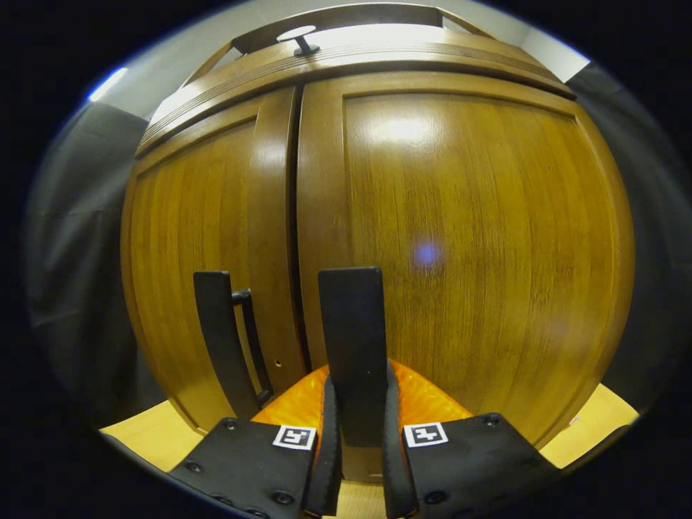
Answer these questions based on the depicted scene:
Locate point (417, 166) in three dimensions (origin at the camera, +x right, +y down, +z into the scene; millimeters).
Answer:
(42, -64, 124)

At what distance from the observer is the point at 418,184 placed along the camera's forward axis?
12.4cm

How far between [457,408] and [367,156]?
6.25 inches

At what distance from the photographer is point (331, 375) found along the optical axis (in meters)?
0.098

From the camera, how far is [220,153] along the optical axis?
0.156 metres

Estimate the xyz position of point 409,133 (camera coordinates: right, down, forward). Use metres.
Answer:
(0.039, -0.091, 0.123)

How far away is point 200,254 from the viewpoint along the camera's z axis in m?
0.161

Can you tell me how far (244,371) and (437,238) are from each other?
0.459ft

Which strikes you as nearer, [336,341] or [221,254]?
[336,341]

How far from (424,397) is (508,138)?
18.3 centimetres

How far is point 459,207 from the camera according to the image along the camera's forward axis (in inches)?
4.69

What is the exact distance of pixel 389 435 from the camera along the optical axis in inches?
2.33

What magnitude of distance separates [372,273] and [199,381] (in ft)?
0.756

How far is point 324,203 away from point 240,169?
7.9 cm

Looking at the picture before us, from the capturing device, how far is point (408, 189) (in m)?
0.126

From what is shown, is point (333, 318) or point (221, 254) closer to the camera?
point (333, 318)

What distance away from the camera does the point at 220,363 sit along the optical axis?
10.9cm

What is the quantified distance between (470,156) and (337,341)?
14.1cm

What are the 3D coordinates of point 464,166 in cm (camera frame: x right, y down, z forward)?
(7.1, -6.5, 11.6)

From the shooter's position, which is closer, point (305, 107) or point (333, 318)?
point (333, 318)

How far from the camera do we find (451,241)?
0.399ft
